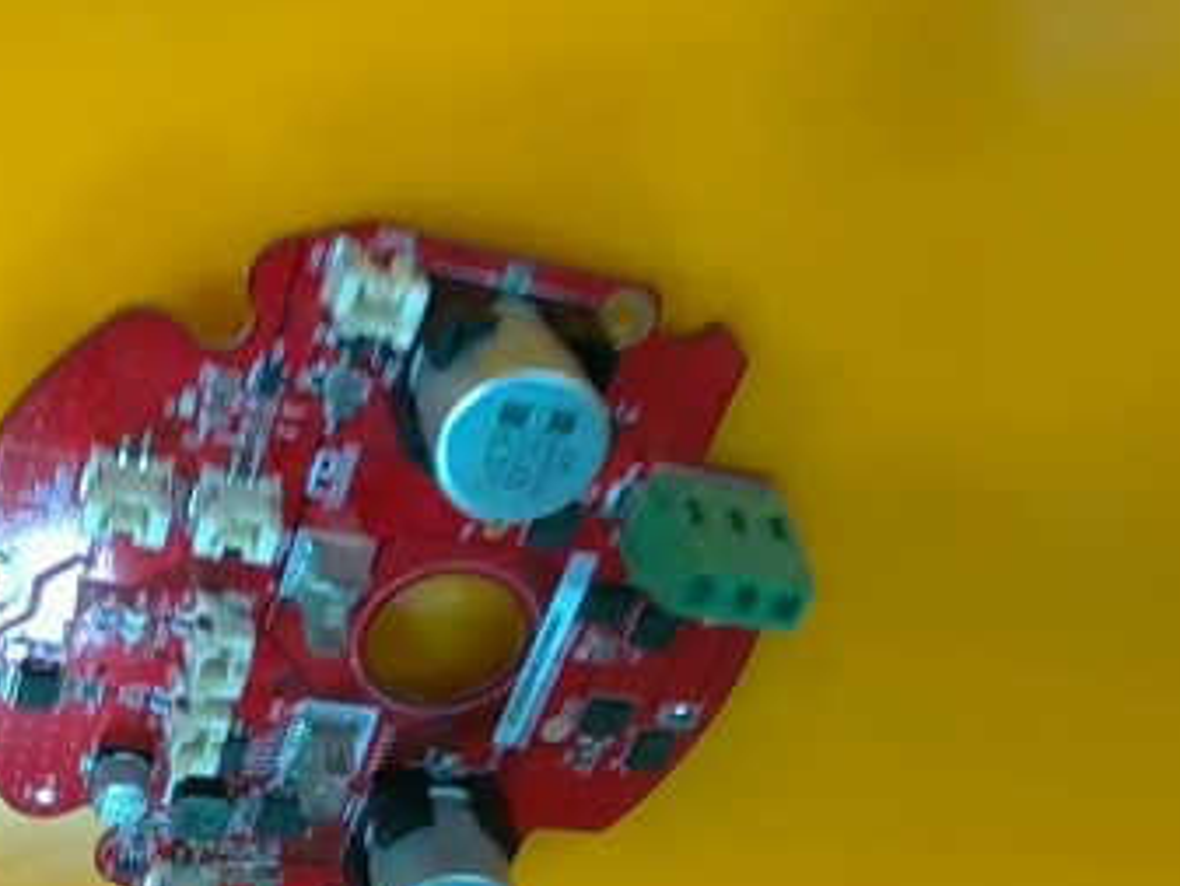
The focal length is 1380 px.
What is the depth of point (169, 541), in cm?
13.9
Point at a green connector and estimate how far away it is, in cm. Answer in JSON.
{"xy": [681, 541], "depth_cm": 13.9}
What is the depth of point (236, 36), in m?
0.13
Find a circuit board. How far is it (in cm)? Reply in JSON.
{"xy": [173, 597], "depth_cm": 14.3}
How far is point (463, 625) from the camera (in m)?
0.15
